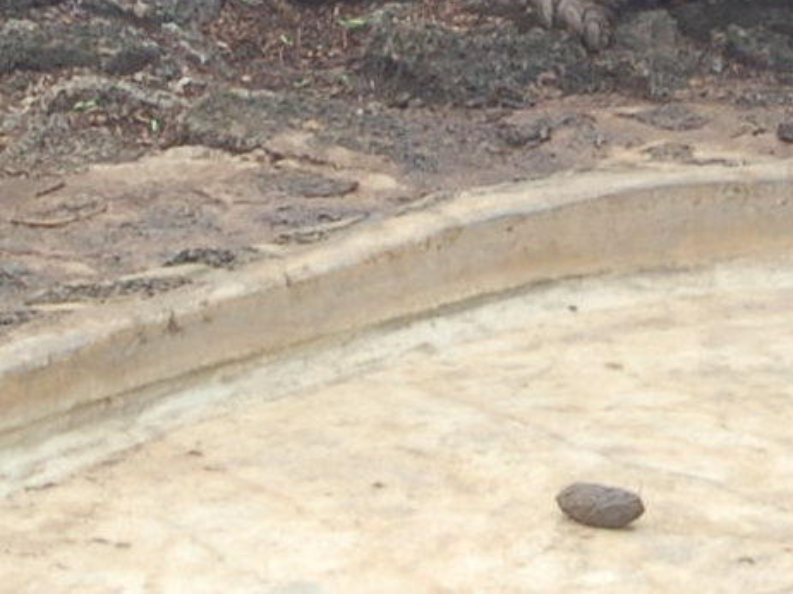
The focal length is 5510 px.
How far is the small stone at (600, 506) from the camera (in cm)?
637.1
